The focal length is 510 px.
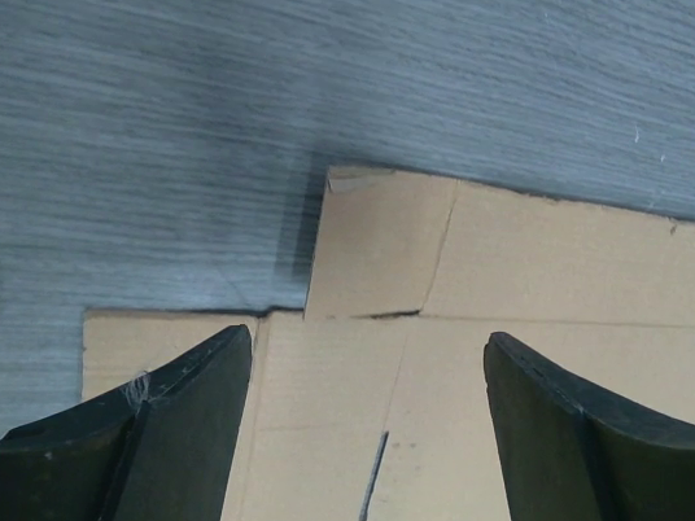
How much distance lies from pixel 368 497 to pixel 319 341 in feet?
0.314

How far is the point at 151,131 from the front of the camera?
0.521 feet

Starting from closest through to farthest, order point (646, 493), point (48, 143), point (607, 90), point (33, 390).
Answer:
point (646, 493), point (48, 143), point (33, 390), point (607, 90)

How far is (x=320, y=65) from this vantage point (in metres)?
0.168

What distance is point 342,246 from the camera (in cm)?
19.3

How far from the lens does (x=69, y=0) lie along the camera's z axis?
141mm

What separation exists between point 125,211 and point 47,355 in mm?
57

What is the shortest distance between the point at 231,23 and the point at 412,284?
0.378 ft

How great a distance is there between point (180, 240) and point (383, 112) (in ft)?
0.270

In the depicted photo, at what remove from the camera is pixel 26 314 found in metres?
0.166

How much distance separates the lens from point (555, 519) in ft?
0.294

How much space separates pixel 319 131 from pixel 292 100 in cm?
1.4

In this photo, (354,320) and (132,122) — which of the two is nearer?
(132,122)

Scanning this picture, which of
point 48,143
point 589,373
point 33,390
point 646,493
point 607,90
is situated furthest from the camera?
point 589,373

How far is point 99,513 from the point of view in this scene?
6.9cm

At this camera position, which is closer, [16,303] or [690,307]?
[16,303]

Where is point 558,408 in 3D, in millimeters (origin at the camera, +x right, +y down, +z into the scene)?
(38, 27, 89)

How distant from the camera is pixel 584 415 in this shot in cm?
8.1

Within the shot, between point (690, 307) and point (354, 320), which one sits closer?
point (354, 320)

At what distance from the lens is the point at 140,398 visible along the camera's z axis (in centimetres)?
9.2

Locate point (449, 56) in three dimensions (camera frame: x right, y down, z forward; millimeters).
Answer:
(36, -72, 180)

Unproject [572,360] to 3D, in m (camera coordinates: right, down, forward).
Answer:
(0.118, 0.052, 0.258)

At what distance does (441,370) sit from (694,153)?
15.9 centimetres
